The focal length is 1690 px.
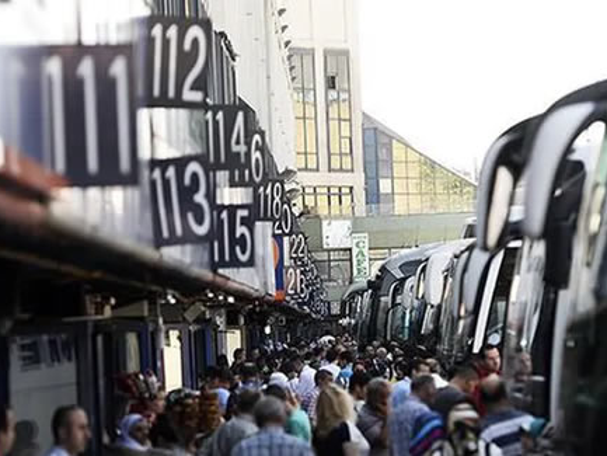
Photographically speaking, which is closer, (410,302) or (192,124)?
(192,124)

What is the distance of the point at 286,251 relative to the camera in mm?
34147

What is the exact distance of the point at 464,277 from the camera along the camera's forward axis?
1699 centimetres

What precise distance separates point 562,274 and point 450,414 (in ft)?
4.32

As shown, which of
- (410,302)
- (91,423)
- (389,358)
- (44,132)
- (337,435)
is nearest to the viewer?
(44,132)

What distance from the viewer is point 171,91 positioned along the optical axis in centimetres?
1006

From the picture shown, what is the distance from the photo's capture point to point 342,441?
10.8 meters

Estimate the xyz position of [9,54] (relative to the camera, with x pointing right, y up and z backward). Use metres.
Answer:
(-1.15, 0.68, -6.59)

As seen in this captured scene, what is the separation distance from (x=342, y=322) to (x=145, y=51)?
6493 cm

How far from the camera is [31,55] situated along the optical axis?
6.92 metres

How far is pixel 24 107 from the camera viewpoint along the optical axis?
21.9ft

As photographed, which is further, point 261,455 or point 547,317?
point 547,317

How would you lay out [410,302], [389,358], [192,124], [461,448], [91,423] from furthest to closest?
[410,302] → [389,358] → [192,124] → [91,423] → [461,448]

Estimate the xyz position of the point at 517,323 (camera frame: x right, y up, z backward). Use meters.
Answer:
(1.65, -0.74, -12.95)

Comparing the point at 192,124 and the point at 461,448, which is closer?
the point at 461,448

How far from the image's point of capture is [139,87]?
10249 mm

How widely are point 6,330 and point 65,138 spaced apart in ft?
9.40

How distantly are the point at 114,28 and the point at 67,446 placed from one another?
4.36 m

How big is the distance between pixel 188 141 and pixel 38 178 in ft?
37.4

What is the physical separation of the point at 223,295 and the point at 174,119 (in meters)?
2.94

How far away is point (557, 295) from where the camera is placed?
35.6 ft

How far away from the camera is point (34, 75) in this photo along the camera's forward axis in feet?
22.5

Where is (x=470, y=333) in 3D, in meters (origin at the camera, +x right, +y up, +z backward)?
(1.91, -1.21, -19.27)
